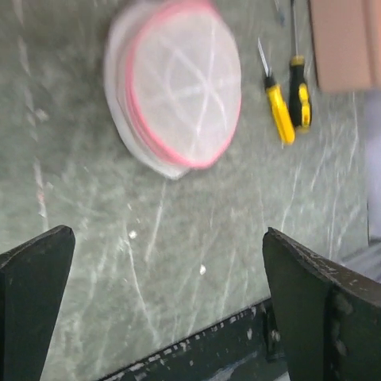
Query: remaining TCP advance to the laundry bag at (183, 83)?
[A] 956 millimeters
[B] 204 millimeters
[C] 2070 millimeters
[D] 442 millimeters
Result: B
